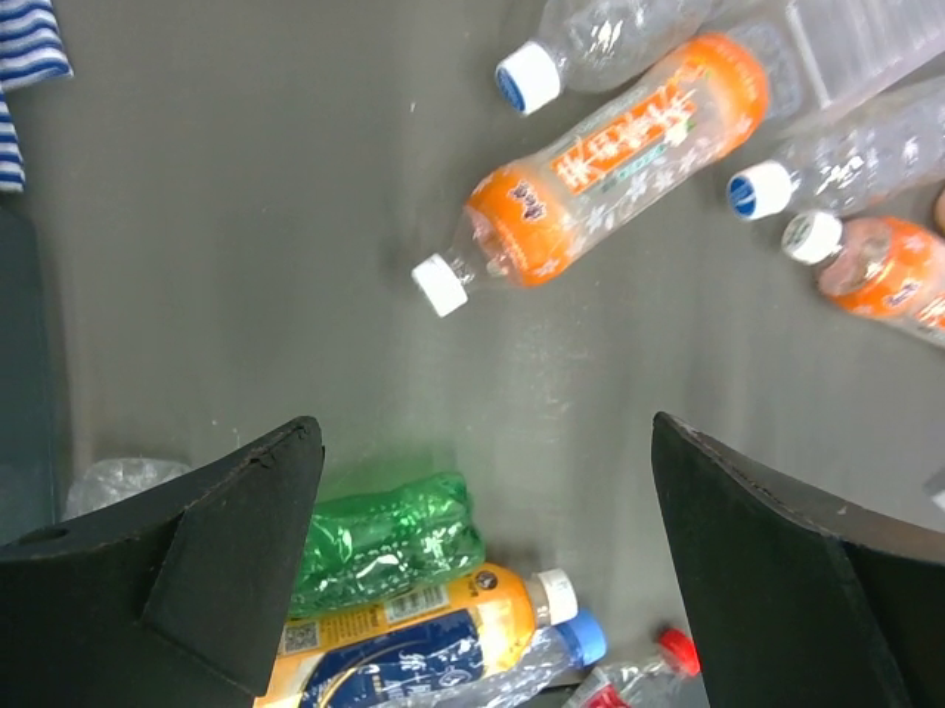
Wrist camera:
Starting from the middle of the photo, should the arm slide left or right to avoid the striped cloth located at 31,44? right
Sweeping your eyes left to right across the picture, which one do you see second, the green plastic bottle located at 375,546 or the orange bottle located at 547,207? the orange bottle
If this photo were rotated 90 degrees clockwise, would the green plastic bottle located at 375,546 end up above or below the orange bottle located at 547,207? above
